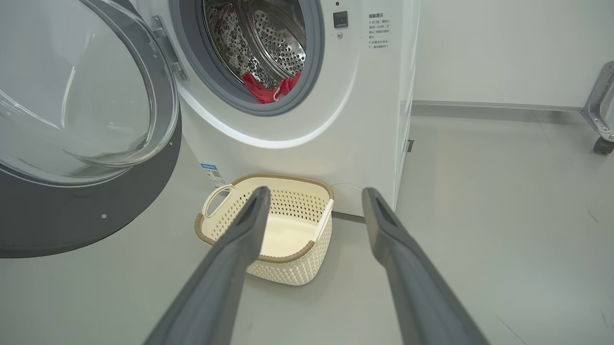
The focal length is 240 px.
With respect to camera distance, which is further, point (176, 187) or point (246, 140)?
point (176, 187)

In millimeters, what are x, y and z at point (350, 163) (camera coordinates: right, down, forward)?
(97, -61, 515)

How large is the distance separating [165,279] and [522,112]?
1.39 m

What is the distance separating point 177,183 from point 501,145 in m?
1.21

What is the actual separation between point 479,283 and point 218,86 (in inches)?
27.91

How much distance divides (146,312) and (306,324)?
0.38m

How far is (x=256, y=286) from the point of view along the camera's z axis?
550 millimetres

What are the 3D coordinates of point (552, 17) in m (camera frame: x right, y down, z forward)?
(0.723, -0.511, 0.632)

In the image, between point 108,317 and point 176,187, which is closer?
point 108,317

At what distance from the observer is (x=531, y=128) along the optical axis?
2.738 ft

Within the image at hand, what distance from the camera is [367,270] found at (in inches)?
21.01

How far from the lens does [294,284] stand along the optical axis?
529 mm

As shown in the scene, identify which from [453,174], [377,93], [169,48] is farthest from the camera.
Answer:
[453,174]

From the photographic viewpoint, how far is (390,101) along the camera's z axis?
1.306 feet

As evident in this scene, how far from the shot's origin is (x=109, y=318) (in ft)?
1.77

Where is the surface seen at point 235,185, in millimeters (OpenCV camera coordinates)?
(-189, -15, 627)

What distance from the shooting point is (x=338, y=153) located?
0.51 m

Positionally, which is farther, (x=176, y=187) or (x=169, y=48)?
(x=176, y=187)

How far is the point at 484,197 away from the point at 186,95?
2.728ft

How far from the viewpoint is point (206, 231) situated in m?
0.53

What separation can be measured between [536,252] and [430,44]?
0.73 m

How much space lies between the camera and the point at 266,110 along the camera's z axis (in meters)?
0.53

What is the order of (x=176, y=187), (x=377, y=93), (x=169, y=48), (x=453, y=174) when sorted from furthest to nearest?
(x=176, y=187) → (x=453, y=174) → (x=169, y=48) → (x=377, y=93)
